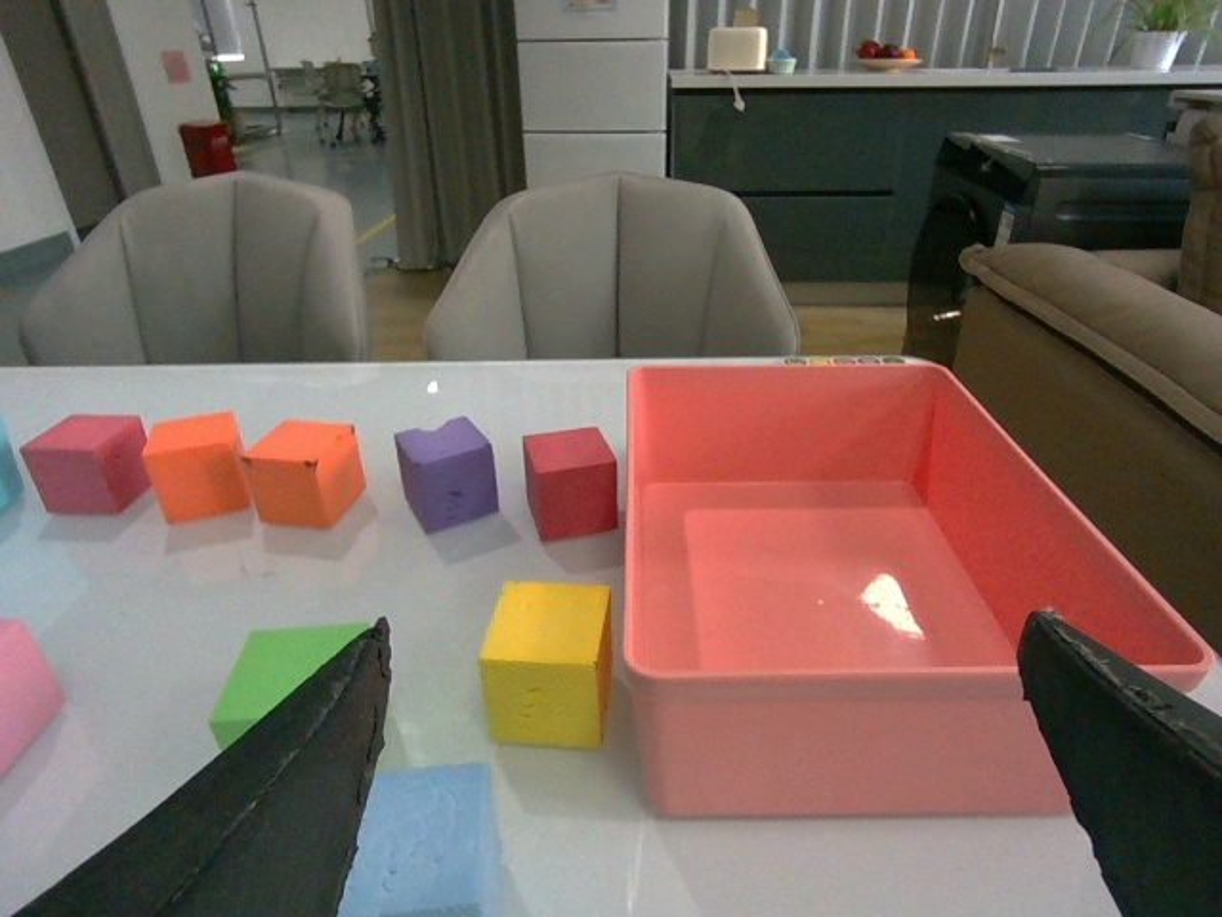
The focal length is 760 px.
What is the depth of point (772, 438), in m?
0.61
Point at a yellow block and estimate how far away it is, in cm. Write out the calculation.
Pixel: (545, 658)
Endpoints: (545, 583), (545, 744)
Size in the image = 744 - 583 = 161 px
True size: about 8.4 cm
Distance from the camera = focal length * true size / size in the image = 760 * 8.4 / 161 = 39.7 cm
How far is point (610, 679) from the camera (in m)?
0.42
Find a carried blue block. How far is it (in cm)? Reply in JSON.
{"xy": [426, 860], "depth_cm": 28.7}
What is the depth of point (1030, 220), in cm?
167.9
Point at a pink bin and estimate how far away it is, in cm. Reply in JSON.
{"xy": [846, 543], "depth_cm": 55.5}
